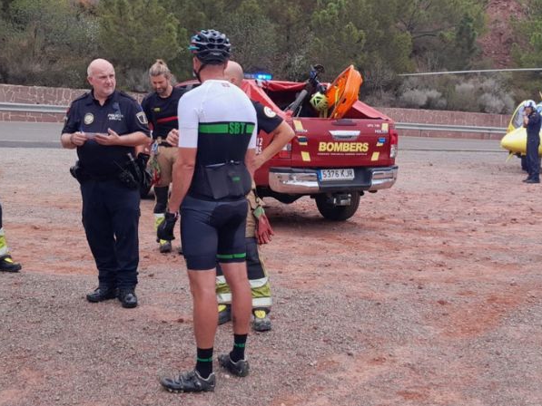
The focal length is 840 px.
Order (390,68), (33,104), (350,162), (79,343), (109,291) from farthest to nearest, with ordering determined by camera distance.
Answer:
(390,68)
(33,104)
(350,162)
(109,291)
(79,343)

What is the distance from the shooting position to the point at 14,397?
445 cm

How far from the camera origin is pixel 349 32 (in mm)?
32410

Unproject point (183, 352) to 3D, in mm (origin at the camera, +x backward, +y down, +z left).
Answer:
(-5211, 900, 521)

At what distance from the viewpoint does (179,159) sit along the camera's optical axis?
171 inches

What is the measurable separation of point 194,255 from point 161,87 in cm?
395

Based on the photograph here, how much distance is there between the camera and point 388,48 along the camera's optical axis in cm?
3442

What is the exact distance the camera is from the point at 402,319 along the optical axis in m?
6.14

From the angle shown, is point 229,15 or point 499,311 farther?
point 229,15

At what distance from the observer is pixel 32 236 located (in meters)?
9.12

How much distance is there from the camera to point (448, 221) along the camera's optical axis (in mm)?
11292

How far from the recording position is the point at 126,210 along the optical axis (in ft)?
21.0

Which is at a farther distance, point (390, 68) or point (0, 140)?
point (390, 68)

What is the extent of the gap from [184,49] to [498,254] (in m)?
21.4

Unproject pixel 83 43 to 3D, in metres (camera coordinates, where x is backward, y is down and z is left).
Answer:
(-33.38, -6.31, 7.35)

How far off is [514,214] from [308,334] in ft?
24.6

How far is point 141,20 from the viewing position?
29.2m

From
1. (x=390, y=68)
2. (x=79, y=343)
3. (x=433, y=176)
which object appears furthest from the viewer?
(x=390, y=68)

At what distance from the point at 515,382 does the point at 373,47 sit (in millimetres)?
30496

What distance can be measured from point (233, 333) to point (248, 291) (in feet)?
0.96

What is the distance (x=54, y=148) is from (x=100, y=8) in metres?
11.9

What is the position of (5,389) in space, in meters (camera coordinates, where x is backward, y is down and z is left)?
(-4.57, 0.97, 1.37)

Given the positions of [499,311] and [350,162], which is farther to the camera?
[350,162]
